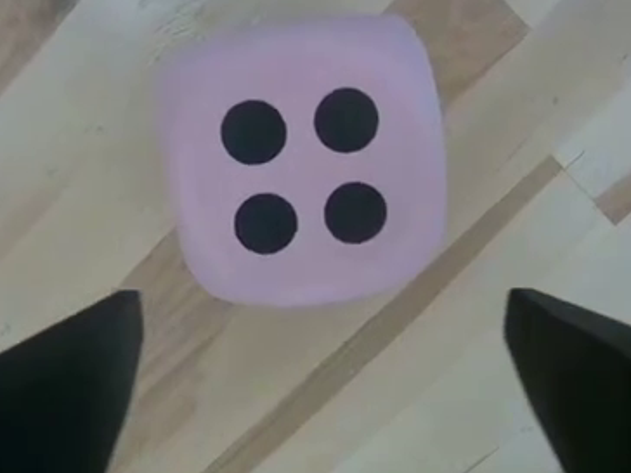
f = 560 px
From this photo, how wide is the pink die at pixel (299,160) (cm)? Approx. 7.6cm.
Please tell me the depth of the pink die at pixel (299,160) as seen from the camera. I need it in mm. Approx. 152mm.
